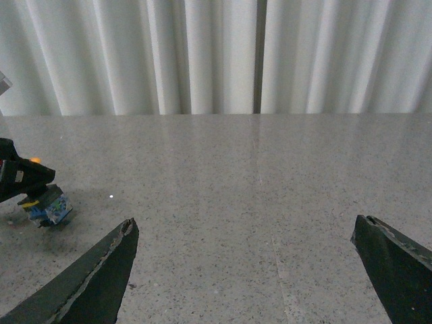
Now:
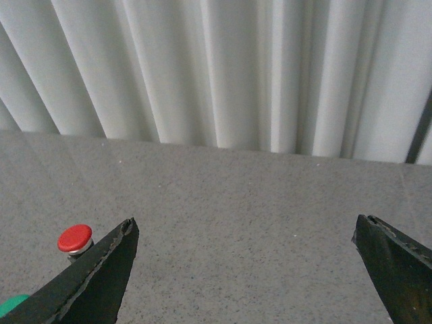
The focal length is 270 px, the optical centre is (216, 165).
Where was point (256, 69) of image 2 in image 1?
[141, 47]
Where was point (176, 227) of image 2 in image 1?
[77, 155]
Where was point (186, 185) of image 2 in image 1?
[86, 134]
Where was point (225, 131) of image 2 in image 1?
[120, 98]
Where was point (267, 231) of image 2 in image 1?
[152, 149]
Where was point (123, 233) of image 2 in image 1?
on the gripper
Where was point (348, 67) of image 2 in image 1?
[205, 42]
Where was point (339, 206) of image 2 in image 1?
[206, 134]
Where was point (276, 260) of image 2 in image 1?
[157, 161]
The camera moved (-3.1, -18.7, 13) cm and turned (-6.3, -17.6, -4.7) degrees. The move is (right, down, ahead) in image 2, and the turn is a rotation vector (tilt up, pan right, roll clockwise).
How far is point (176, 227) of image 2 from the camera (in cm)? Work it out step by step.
In image 1: (77, 155)
Lens distortion: small
Without the rotation = (77, 155) rotated by (6.3, 17.6, 4.7) degrees = (171, 120)
Parallax in y = 120 - 227 = -107 px
Pixels from centre = 120 - 165 = -45 px
Depth = (focal length · move down - pixels from centre · move ahead) / parallax = (270 · (-18.7) - (-45) · 13) / (-107) = (-5049 - (-585)) / (-107) = -4464 / (-107) = 41.7 cm
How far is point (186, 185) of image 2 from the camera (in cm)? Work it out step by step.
In image 1: (86, 134)
Lens distortion: small
Without the rotation = (86, 134) rotated by (6.3, 17.6, 4.7) degrees = (180, 101)
Parallax in y = 101 - 185 = -84 px
Pixels from centre = 101 - 165 = -64 px
Depth = (focal length · move down - pixels from centre · move ahead) / parallax = (270 · (-18.7) - (-64) · 13) / (-84) = (-5049 - (-832)) / (-84) = -4217 / (-84) = 50.2 cm
